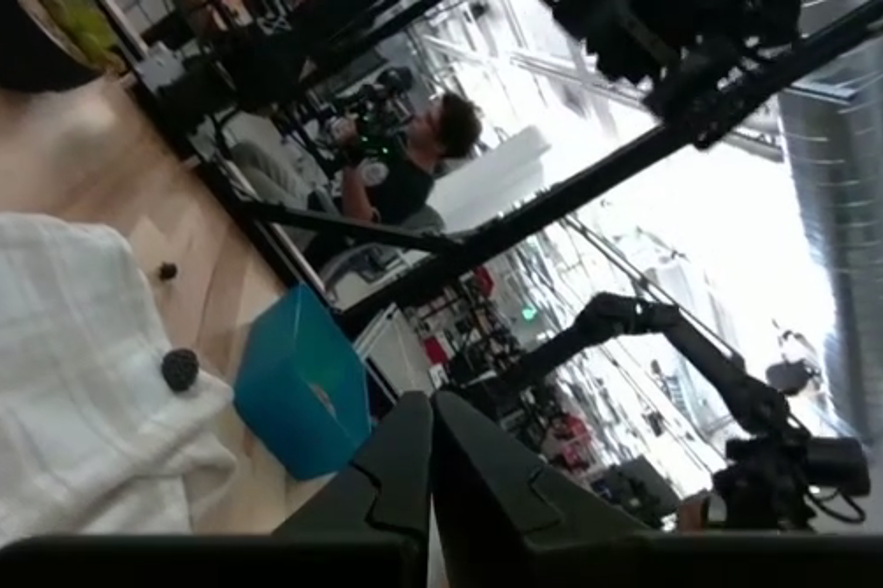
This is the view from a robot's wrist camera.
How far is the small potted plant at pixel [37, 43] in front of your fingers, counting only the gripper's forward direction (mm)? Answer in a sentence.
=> The remaining forward travel before the fingers are even with the small potted plant at pixel [37, 43] is 337 mm.
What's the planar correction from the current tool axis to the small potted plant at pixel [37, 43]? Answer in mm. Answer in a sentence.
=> The in-plane displacement from the gripper axis to the small potted plant at pixel [37, 43] amounts to 254 mm left and 104 mm up.
